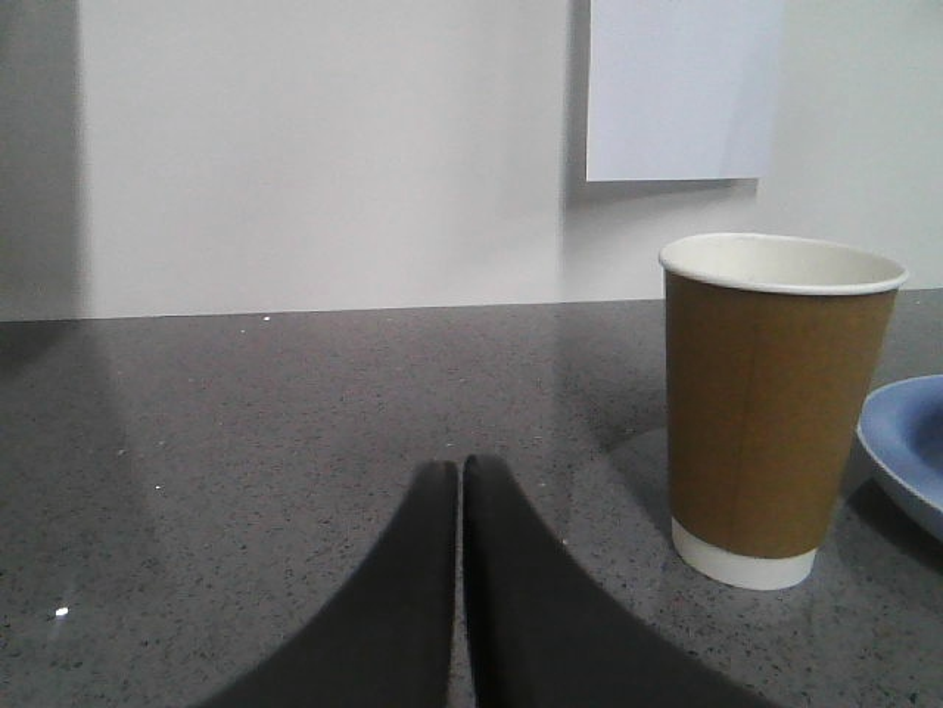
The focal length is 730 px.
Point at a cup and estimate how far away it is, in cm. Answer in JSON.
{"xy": [777, 406], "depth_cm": 26.2}
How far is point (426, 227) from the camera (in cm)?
67.3
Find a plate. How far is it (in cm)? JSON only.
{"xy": [906, 443], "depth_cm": 39.1}
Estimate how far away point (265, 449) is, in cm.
41.4
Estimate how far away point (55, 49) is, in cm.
59.5
